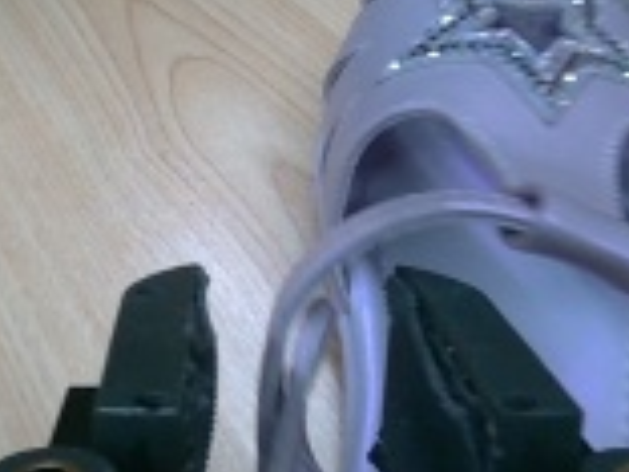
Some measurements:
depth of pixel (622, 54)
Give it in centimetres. That's 17.6 cm.
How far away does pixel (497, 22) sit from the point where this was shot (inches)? I'd estimate 6.9 in.
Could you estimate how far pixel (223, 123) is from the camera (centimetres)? Roughly 20.7 cm.
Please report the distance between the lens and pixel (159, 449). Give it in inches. About 2.9 in from the camera.
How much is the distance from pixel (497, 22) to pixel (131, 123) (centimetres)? 8.6 cm
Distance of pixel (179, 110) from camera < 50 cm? yes
